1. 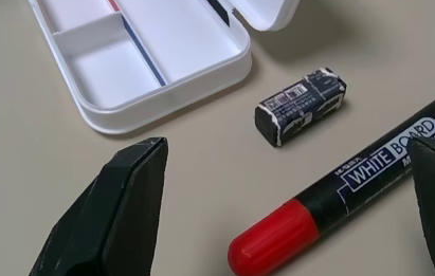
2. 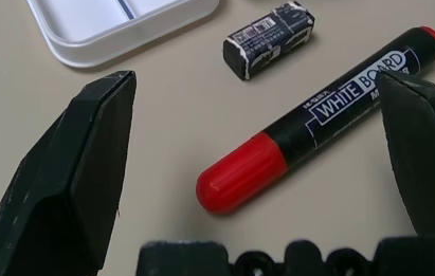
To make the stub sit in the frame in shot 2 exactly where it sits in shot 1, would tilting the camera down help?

no

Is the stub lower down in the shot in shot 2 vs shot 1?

no

